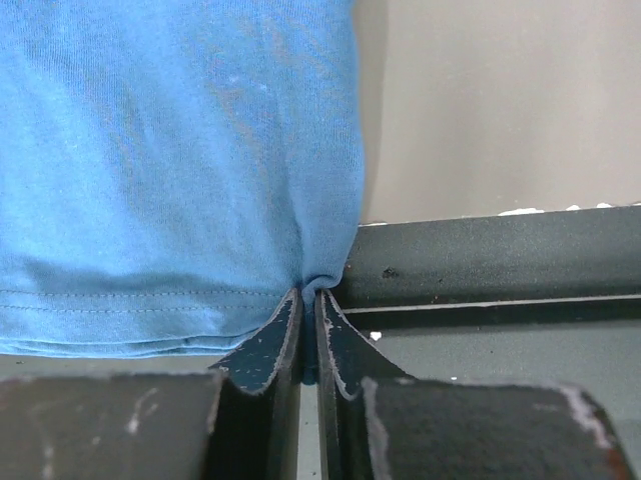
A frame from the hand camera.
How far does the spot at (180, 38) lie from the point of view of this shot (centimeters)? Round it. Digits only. 12
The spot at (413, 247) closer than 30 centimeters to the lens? Yes.
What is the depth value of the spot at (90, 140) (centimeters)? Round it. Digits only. 13
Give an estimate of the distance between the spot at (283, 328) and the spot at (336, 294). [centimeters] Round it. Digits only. 5
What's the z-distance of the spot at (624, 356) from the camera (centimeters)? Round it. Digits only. 13
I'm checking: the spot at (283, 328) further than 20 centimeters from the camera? No.
